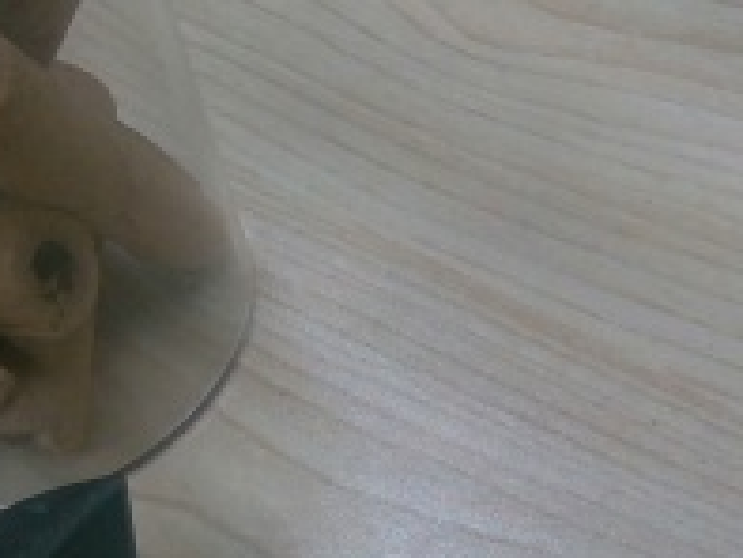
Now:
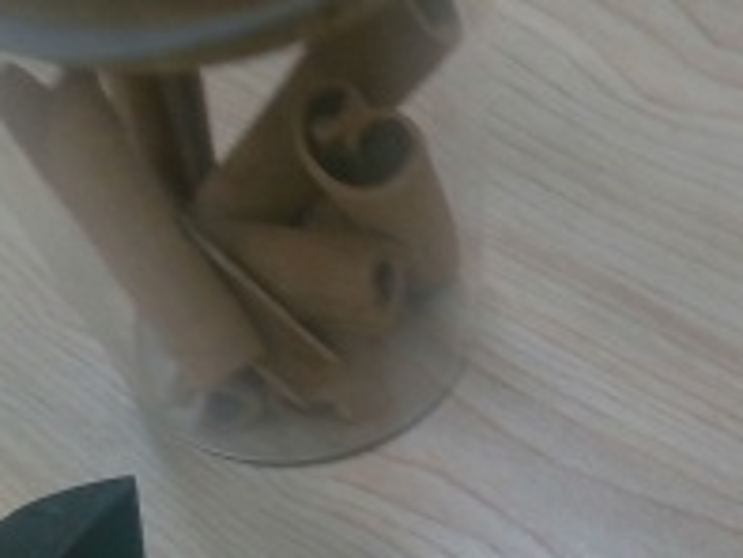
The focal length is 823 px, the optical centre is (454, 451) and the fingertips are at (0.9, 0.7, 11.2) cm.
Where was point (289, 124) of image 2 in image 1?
out of view
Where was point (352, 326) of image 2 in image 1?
[26, 328]
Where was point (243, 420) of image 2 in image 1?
out of view
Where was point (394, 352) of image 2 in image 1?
[144, 359]
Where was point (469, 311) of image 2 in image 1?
[239, 301]
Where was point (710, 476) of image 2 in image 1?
[535, 491]
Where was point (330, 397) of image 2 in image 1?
[22, 423]
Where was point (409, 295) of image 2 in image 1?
[123, 285]
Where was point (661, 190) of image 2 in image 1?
[484, 143]
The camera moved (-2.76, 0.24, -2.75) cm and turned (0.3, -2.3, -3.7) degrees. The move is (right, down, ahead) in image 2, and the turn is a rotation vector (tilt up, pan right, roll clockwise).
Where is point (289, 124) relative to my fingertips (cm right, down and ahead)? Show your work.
Match in image 1: out of view, so can't triangulate
Estimated depth ~ 9.8 cm
Right of the camera = (x - centre x) * depth / focal length = (289 - 454) * 9.8 / 823 = -2.0 cm
Down from the camera = (y - centre y) * depth / focal length = (124 - 451) * 9.8 / 823 = -3.9 cm
From the fingertips = (right, down, depth) - fingertips = (-2.0, -3.9, 9.8) - (0.9, 0.7, 11.2) = (-2.9, -4.6, -1.4) cm
Between the fingers? no
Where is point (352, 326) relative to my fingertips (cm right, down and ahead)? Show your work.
Match in image 1: (26, 328)
Lens distortion: small
Without the rotation = (26, 328) rotated by (-0.3, 2.3, 3.7) degrees = (76, 309)
Parallax in x = 76 - 352 = -276 px
Pixels from centre = 76 - 454 = -378 px
Depth = (focal length * move right - pixels from centre * move ahead) / parallax = (823 * (-2.76) - (-378) * (-2.75)) / (-276) = (-2271.48 - 1039.5) / (-276) = -3310.98 / (-276) = 12.0 cm
Right of the camera = (x - centre x) * depth / focal length = (352 - 454) * 12.0 / 823 = -1.5 cm
Down from the camera = (y - centre y) * depth / focal length = (326 - 451) * 12.0 / 823 = -1.8 cm
From the fingertips = (right, down, depth) - fingertips = (-1.5, -1.8, 12.0) - (0.9, 0.7, 11.2) = (-2.4, -2.5, 0.8) cm
Between the fingers? no
